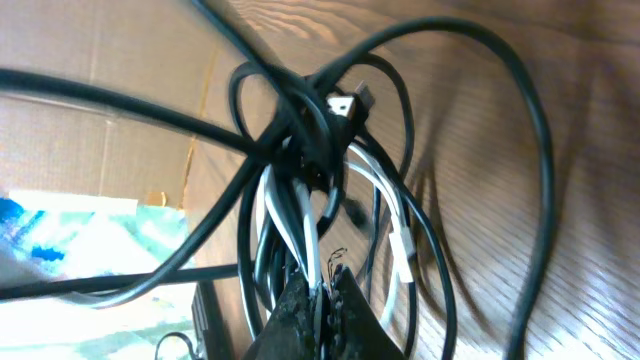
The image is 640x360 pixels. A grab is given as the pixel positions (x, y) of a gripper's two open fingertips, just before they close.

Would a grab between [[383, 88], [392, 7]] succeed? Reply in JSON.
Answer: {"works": true}

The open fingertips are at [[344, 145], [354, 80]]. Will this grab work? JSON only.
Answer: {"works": false, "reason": "misses"}

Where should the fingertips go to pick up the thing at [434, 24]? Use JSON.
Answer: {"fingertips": [[421, 52], [439, 1]]}

